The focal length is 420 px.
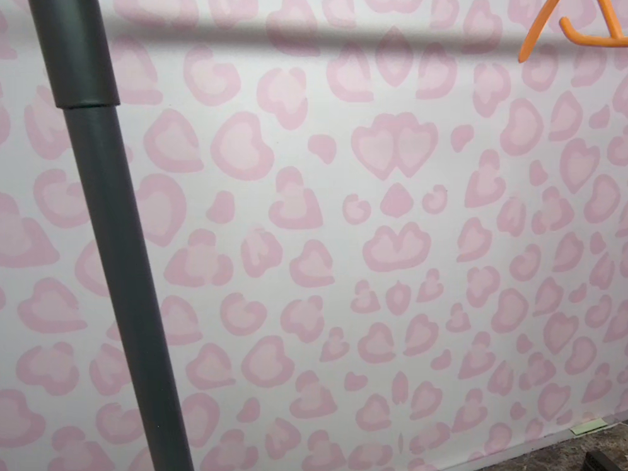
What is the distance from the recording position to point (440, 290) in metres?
0.612

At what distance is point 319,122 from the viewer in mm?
526

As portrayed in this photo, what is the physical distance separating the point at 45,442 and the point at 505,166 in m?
0.683

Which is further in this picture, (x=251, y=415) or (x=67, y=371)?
(x=251, y=415)

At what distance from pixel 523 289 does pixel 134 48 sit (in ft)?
1.982

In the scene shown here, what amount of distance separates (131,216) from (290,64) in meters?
0.336

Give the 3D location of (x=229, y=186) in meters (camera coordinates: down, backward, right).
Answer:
(-0.051, -0.516, -0.096)

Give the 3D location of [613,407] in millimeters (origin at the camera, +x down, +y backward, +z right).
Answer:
(316, -754, 592)

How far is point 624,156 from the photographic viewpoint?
632 millimetres

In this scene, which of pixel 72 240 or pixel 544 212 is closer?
pixel 72 240

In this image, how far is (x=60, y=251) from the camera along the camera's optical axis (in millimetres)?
488

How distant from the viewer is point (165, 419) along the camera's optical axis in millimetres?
252

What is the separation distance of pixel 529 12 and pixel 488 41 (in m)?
0.068

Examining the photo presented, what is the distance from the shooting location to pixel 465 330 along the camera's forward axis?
63.5cm

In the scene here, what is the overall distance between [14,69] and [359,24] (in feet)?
1.159

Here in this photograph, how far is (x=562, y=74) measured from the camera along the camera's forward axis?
0.583 m

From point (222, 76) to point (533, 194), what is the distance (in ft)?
1.493

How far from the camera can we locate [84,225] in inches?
19.21

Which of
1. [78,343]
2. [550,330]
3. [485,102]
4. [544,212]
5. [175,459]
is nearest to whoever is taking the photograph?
[175,459]

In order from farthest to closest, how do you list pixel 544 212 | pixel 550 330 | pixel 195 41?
pixel 550 330, pixel 544 212, pixel 195 41

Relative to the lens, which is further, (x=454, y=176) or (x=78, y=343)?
(x=454, y=176)

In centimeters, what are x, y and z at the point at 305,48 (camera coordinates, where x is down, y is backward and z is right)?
(-19.7, -50.6, -0.7)

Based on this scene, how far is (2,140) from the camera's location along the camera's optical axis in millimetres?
456
